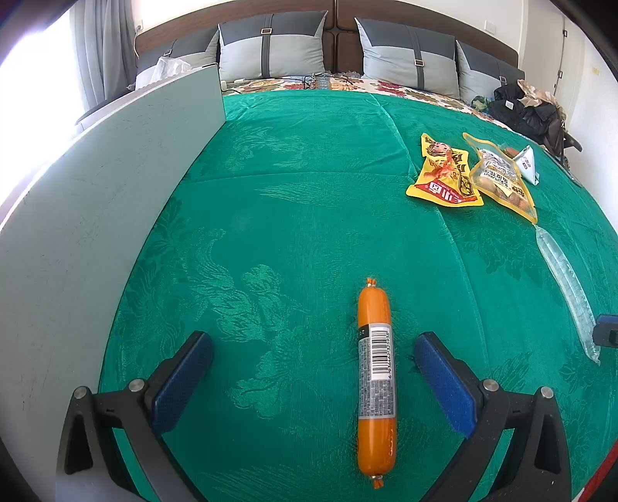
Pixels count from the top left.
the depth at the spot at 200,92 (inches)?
The depth is 8.1 in.
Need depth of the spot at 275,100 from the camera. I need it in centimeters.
Close to 36.6 cm.
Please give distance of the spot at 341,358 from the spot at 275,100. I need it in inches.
They're about 17.6 in apart.
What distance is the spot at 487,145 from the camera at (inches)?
Its depth is about 9.3 in.
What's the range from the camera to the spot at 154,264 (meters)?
Around 0.143 m.
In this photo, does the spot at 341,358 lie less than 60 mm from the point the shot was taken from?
No.
